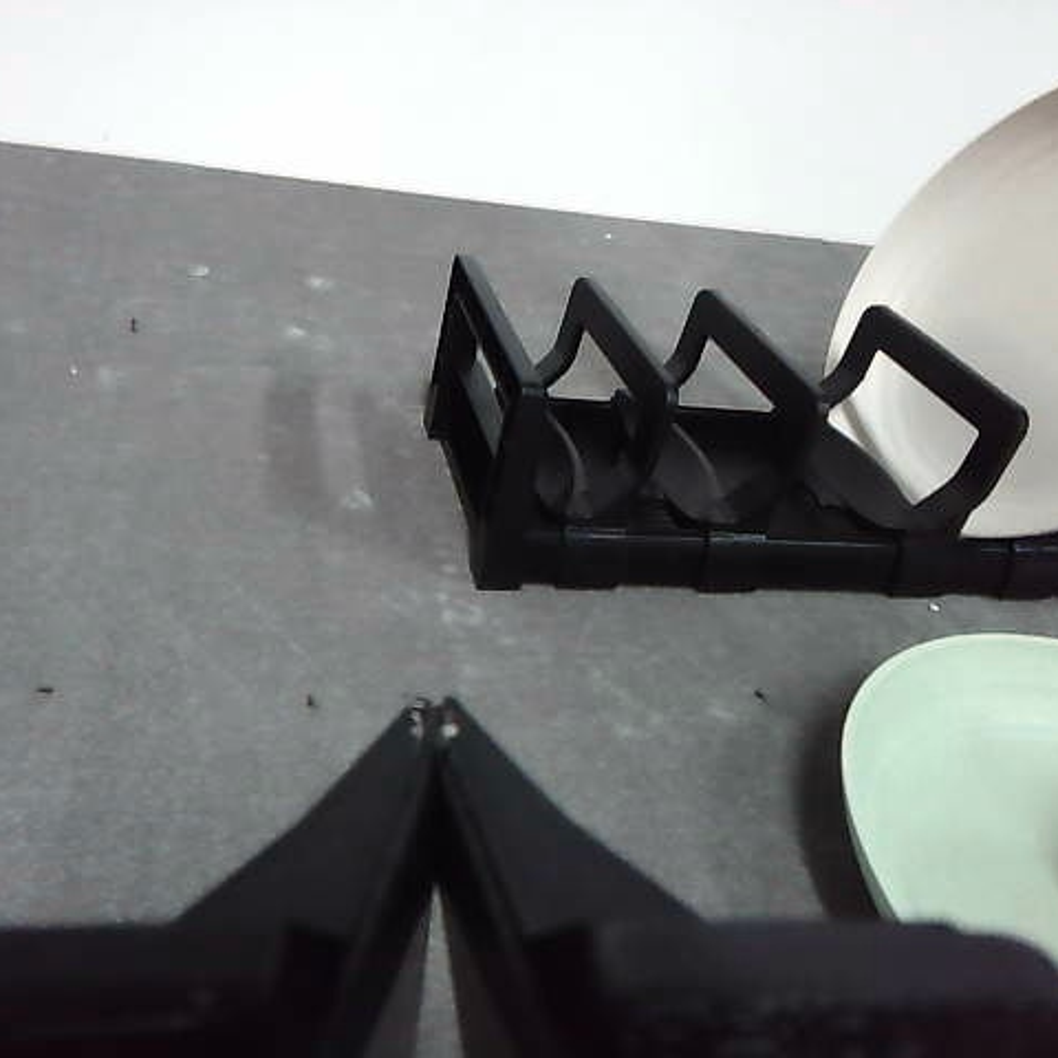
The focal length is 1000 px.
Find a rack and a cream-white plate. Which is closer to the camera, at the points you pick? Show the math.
Rack: at (640, 486), depth: about 35.2 cm
Cream-white plate: at (981, 739), depth: about 31.5 cm
Depths: 31.5 < 35.2
Closer to the camera: cream-white plate
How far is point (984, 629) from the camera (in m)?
0.379
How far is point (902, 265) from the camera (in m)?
0.462
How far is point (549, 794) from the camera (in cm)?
27.8
